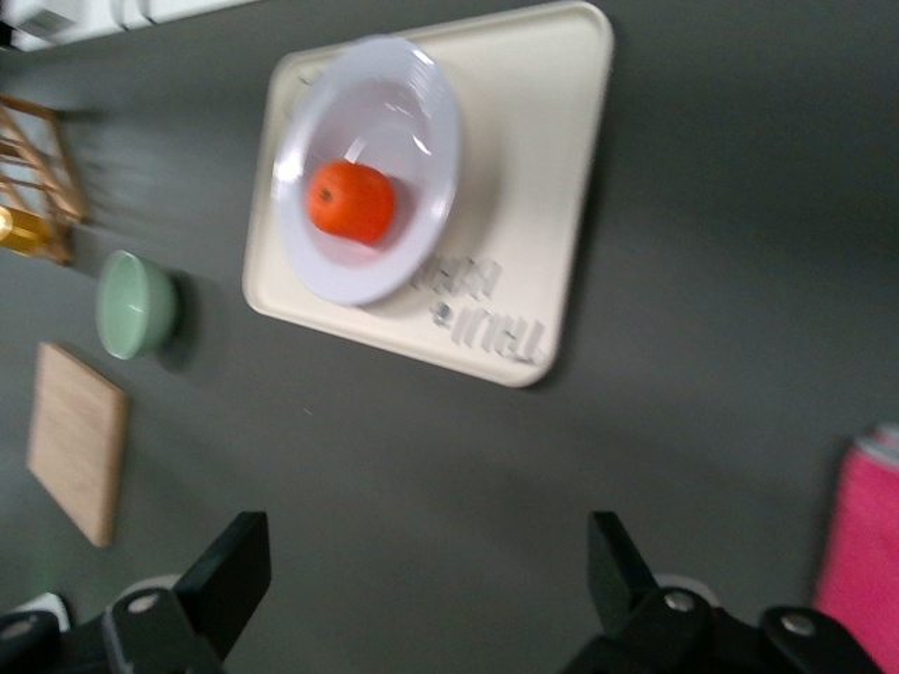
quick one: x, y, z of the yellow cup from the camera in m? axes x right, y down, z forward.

(-0.716, -0.179, 0.900)

